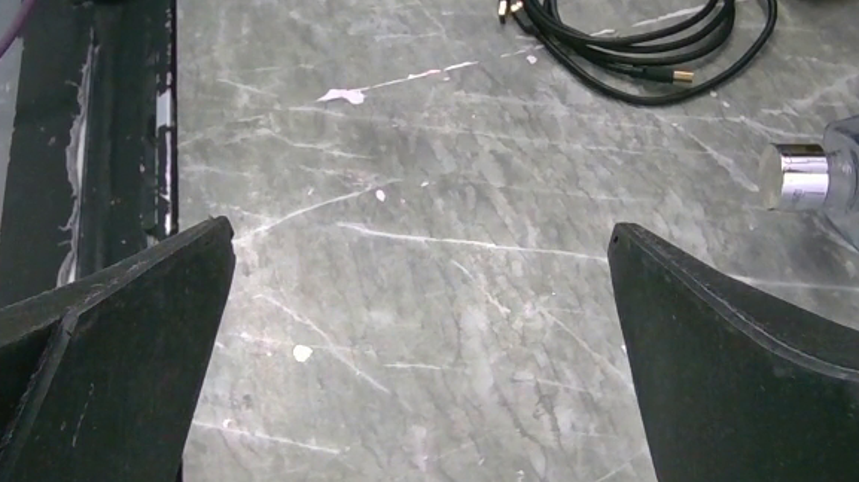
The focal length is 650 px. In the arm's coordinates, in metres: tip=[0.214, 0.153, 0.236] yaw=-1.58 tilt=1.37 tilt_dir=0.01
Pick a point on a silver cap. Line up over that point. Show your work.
Silver cap: at (795, 161)
Where the gripper would land: (476, 395)
Error right in the image ~ 0.160 m
Error up in the image ~ 0.089 m
Image right, in the arm's axes = (cos(yaw), sin(yaw)) = (cos(-1.58), sin(-1.58)) = (-0.009, -1.000)
Image up, in the arm's axes = (-sin(yaw), cos(yaw)) = (1.000, -0.009)
Move = error right * image right + error up * image up = 0.160 * (-0.009, -1.000) + 0.089 * (1.000, -0.009) = (0.088, -0.161) m
Target = tip + move = (0.214, 0.153) + (0.088, -0.161) = (0.302, -0.008) m
Distance to move = sqrt(0.088**2 + (-0.161)**2) = 0.183 m
Already lined up (within 0.02 m)? 0.183 >= 0.02, so no
